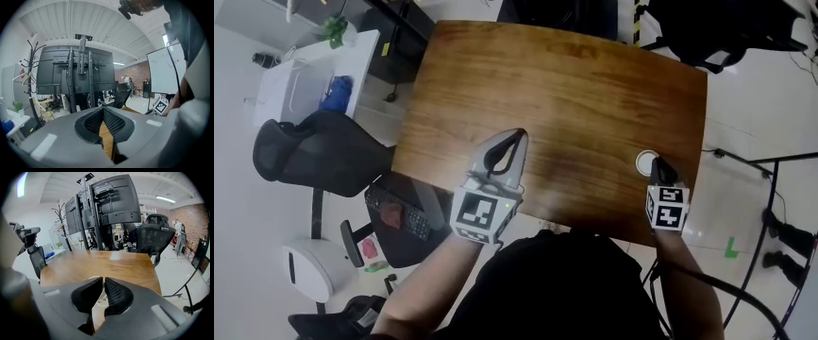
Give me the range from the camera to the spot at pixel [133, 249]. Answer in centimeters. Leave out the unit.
82

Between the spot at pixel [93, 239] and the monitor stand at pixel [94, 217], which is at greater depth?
spot at pixel [93, 239]

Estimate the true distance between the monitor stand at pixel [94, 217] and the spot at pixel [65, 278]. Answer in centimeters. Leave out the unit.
54

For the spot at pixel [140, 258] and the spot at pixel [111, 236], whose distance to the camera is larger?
spot at pixel [111, 236]

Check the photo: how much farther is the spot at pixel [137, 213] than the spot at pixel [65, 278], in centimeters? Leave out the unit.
11

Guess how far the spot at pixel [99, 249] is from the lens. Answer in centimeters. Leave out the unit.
56

